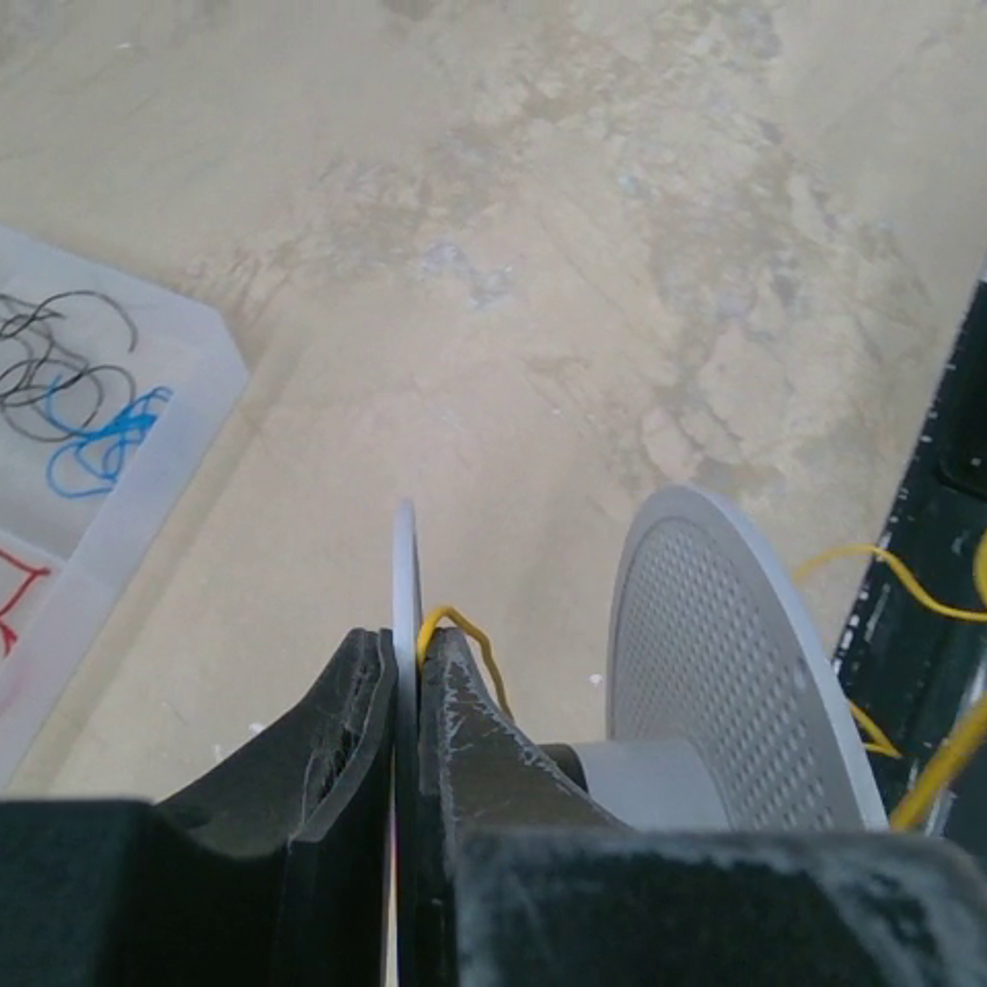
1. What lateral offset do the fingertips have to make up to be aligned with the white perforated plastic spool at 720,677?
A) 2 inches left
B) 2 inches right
B)
